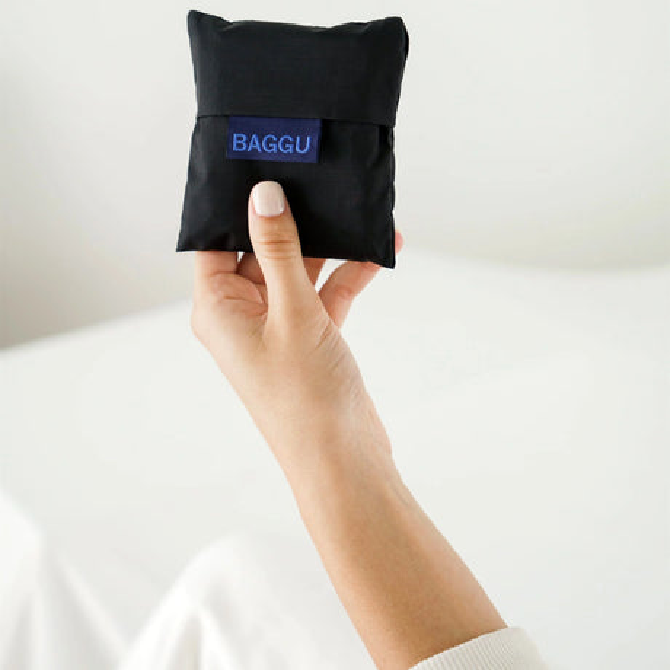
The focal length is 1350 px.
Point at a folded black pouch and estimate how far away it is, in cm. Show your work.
Pixel: (296, 133)
Opposite edges: (287, 25), (305, 255)
Apparent size = sqrt((305 - 287)**2 + (255 - 25)**2) = 231 px
Actual size ~ 12.7 cm
Depth = focal length * actual size / apparent size = 1350 * 12.7 / 231 = 74.2 cm
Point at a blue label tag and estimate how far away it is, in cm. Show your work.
Pixel: (274, 139)
Opposite edges: (229, 137), (319, 140)
Apparent size = sqrt((319 - 229)**2 + (140 - 137)**2) = 90 px
Actual size ~ 5.0 cm
Depth = focal length * actual size / apparent size = 1350 * 5.0 / 90 = 75.0 cm
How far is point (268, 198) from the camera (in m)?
0.727
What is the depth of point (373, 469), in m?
0.686
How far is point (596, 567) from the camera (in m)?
0.947
